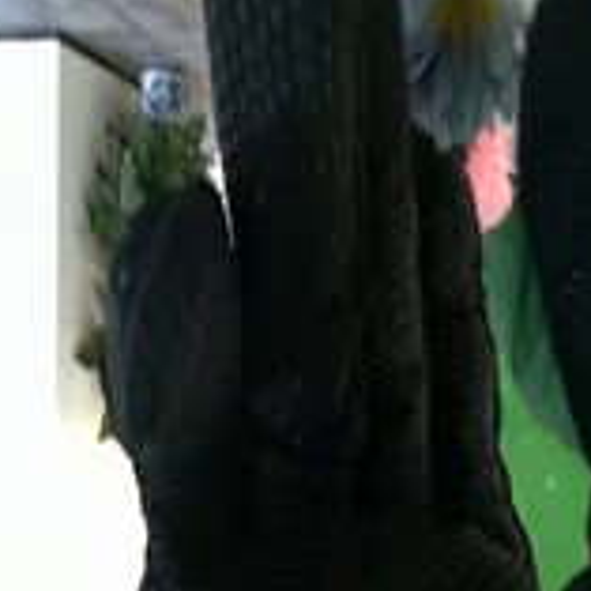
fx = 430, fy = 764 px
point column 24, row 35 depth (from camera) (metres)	2.15
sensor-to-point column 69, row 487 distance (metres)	2.39
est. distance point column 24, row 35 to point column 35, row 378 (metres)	0.93
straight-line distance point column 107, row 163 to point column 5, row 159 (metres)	0.44
